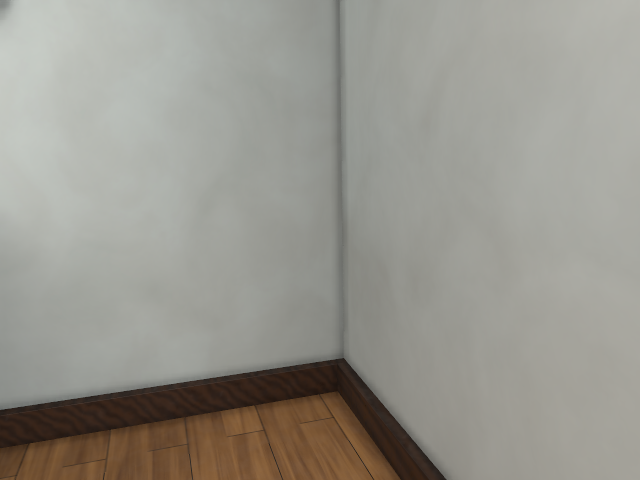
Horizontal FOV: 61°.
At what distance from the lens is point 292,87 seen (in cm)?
176.8

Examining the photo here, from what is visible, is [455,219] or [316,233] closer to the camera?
[455,219]

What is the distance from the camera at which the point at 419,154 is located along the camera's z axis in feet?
4.321

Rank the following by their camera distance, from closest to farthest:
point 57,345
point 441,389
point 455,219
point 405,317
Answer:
1. point 455,219
2. point 441,389
3. point 405,317
4. point 57,345

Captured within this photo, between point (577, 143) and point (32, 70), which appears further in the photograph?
point (32, 70)

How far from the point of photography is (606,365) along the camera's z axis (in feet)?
2.643

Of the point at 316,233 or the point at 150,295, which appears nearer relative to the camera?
the point at 150,295

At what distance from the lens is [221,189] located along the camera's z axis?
1764 millimetres

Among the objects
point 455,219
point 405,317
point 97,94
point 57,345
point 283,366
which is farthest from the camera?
point 283,366

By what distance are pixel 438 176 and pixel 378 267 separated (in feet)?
1.508

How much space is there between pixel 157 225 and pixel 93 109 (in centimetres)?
39.5

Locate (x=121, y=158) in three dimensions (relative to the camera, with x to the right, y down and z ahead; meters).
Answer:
(-0.611, -0.251, 1.655)

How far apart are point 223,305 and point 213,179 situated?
43.1cm

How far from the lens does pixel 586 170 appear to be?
81.2 centimetres

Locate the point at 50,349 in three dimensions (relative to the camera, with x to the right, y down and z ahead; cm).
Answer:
(-85.3, 34.6, 170.2)

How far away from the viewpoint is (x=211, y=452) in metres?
1.634

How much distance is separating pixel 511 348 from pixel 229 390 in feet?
3.689

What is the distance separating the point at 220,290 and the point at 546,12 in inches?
51.47

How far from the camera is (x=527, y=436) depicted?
100.0cm

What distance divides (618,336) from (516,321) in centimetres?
23.4

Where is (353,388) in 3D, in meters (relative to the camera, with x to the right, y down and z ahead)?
(0.113, 0.501, 1.815)

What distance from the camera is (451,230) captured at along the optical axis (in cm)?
120.2

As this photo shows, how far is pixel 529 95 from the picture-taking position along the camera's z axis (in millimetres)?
920
